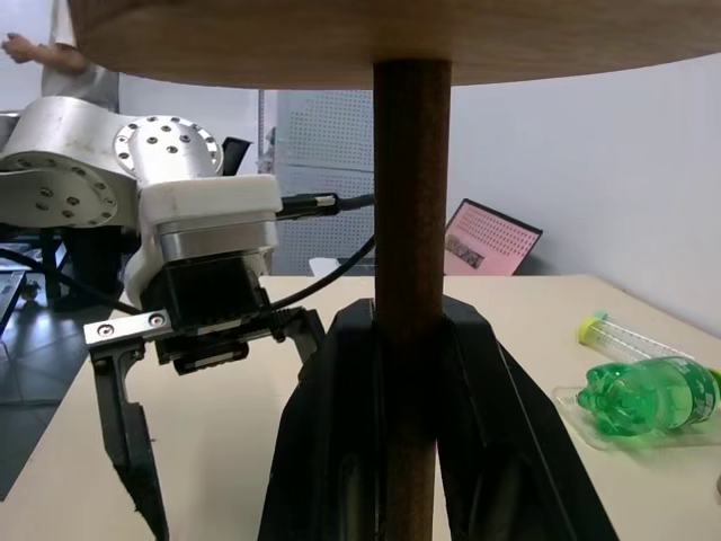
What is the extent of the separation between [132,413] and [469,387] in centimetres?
15.3

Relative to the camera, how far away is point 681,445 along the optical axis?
0.357 meters

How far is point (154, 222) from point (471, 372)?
0.132m

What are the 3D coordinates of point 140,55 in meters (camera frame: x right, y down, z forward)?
(-0.034, -0.034, 0.069)

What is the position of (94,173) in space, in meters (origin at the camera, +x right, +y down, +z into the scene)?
(-0.134, -0.049, 0.225)

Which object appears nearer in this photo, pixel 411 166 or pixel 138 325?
pixel 411 166

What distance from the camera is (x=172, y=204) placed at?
0.516 feet

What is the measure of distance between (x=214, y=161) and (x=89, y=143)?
62 millimetres

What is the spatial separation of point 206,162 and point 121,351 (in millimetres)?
111

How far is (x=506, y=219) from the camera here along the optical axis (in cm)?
95.2

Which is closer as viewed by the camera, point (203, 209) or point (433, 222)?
point (433, 222)

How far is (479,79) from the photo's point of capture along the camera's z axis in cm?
9.3

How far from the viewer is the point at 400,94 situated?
7.2 centimetres

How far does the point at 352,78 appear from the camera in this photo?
0.290 feet

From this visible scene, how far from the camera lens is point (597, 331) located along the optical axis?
0.527 m

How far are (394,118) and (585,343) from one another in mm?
538

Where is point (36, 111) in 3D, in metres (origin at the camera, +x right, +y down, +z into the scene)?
(-0.166, -0.083, 0.228)

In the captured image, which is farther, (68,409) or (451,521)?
(68,409)

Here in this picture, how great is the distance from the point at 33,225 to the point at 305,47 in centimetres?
25.7

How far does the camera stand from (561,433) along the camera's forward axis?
0.061m

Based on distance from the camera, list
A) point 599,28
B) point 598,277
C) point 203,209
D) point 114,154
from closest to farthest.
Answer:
point 599,28 → point 203,209 → point 114,154 → point 598,277

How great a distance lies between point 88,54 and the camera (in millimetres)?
68

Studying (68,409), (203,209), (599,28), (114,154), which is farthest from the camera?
(68,409)
